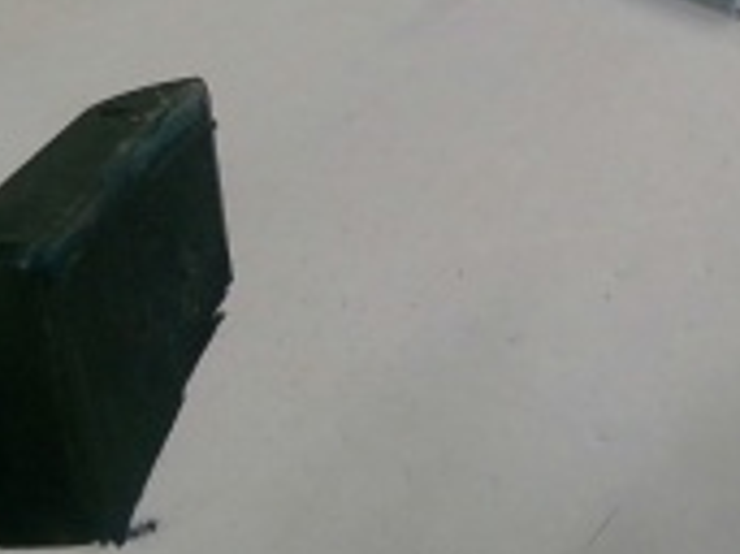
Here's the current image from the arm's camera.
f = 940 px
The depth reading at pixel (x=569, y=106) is 25 cm.
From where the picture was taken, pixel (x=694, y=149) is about 23 cm away.
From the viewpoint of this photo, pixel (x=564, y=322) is 20 cm away.
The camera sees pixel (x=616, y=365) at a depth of 19 cm.
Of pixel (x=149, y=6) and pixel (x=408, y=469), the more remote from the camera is pixel (x=149, y=6).
